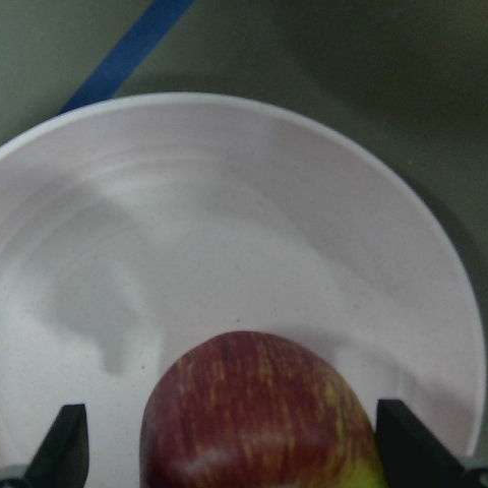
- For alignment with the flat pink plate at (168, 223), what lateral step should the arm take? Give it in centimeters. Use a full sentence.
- The lateral shift required before the jaws line up with the flat pink plate at (168, 223) is 2.0 cm left.
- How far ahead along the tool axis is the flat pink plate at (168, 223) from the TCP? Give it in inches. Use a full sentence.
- The approach depth from the fingertips to the flat pink plate at (168, 223) is about 0.5 in.
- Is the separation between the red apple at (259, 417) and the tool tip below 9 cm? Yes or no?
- yes
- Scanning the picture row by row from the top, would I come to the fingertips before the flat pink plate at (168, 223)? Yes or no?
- No.
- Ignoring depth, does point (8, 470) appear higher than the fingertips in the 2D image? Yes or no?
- No.
